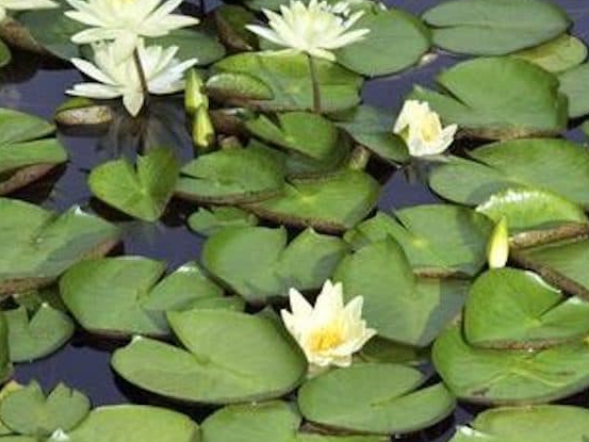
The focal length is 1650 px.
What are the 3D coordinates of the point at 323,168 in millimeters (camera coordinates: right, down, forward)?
(63, -114, 3623)

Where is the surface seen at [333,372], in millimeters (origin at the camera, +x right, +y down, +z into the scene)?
(73, 278, 3028)

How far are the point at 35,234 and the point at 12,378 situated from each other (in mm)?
406

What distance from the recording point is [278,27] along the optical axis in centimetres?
361

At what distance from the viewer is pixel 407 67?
13.2 feet

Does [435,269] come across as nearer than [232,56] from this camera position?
Yes

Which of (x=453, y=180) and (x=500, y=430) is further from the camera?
(x=453, y=180)

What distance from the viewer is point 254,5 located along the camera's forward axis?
4271 millimetres

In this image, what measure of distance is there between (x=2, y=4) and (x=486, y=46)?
1.18m

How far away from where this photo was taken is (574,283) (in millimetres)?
3274

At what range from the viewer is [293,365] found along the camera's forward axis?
9.92 ft

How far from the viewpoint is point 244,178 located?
141 inches

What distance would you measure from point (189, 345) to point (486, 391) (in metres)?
0.56

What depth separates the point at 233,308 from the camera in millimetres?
3210

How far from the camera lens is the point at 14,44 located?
4134 mm

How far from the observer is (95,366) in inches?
124

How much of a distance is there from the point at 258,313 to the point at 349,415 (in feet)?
1.19

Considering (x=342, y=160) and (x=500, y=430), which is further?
(x=342, y=160)

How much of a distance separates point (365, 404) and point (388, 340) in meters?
0.20

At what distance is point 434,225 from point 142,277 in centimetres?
62

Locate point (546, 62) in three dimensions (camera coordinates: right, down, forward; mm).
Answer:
(619, -388, 4068)
